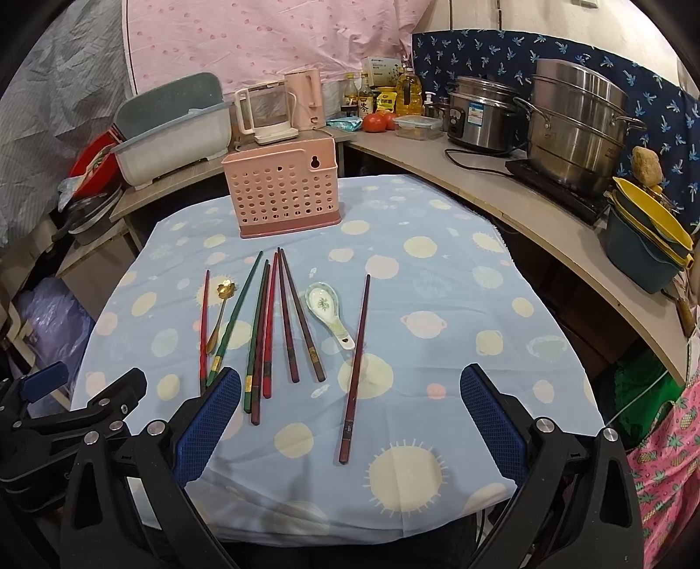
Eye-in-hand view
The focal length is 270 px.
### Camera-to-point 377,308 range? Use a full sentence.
The photo places point 377,308 at a depth of 32.5 cm.

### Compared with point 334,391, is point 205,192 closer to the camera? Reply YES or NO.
NO

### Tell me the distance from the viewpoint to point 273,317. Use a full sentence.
Along the camera's viewing axis, point 273,317 is 32.0 cm out.

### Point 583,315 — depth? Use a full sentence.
The scene depth at point 583,315 is 43.9 cm.

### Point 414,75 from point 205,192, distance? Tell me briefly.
Straight-line distance, point 414,75 to point 205,192: 90.0 cm.

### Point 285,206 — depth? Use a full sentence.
Seen from the camera, point 285,206 lies at a depth of 43.4 cm.

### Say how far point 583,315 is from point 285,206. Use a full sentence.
The Euclidean distance from point 583,315 to point 285,206 measures 65.9 cm.

